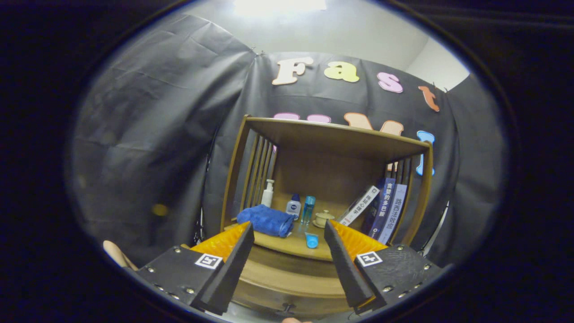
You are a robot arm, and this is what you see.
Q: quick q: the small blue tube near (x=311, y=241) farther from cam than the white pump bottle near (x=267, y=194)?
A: No
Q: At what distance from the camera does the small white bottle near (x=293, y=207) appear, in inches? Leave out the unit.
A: 24.3
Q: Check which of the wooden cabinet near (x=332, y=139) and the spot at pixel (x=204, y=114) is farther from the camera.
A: spot at pixel (x=204, y=114)
